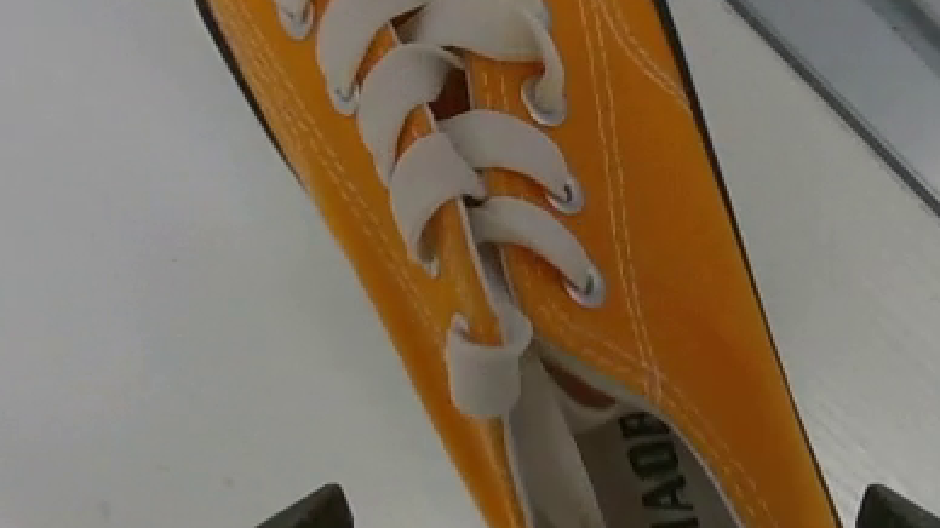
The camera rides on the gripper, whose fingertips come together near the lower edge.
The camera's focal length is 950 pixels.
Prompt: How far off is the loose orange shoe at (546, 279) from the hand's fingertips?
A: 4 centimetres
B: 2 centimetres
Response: A

